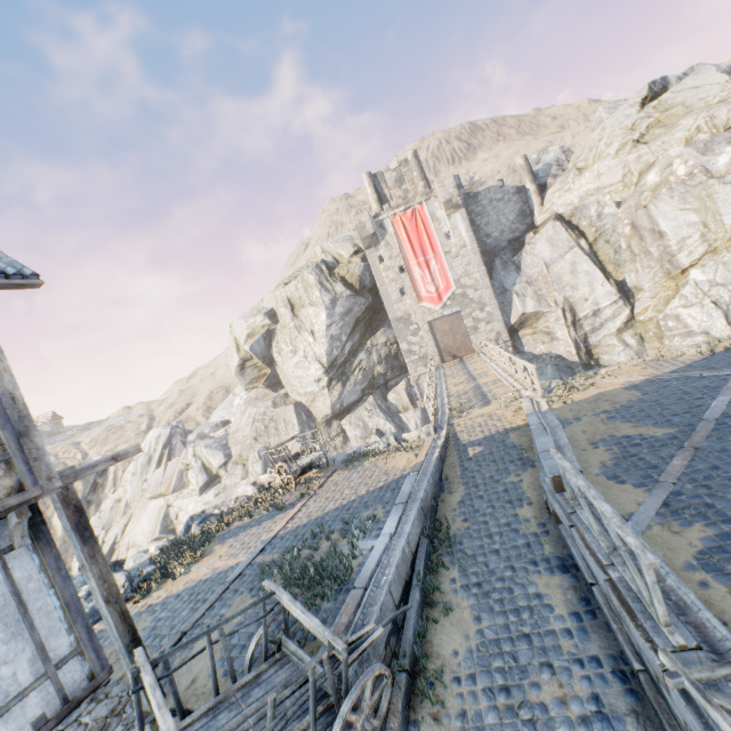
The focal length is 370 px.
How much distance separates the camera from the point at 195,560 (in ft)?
36.1

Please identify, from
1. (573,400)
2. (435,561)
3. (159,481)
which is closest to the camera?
(435,561)

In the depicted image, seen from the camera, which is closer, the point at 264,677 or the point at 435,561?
the point at 264,677

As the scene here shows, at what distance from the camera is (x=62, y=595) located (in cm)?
539

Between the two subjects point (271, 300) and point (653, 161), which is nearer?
point (653, 161)

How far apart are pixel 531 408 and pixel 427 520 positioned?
5.91 m

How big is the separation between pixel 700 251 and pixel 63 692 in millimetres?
31020

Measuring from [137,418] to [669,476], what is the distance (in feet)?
241

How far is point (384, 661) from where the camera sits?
631cm

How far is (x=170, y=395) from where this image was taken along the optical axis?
3036 inches

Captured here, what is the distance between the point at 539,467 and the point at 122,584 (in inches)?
465

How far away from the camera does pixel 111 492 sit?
4338 cm

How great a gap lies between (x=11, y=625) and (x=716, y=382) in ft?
51.2

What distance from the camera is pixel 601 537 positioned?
5.74 metres

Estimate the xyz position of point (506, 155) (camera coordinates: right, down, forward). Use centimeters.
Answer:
(2743, -4075, 7106)

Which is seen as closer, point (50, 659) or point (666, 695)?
point (666, 695)

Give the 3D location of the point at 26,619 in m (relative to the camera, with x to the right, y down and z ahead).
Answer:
(-4.65, 3.49, 5.02)

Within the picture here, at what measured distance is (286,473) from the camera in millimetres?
13969

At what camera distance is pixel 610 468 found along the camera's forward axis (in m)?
7.89

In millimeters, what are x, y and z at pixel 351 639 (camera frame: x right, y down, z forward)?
(-215, 4116, 5500)

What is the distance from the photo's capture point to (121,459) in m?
6.62

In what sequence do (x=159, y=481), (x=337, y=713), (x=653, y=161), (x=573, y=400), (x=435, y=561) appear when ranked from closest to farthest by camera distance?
1. (x=337, y=713)
2. (x=435, y=561)
3. (x=573, y=400)
4. (x=653, y=161)
5. (x=159, y=481)

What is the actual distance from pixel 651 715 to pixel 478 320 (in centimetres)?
2849
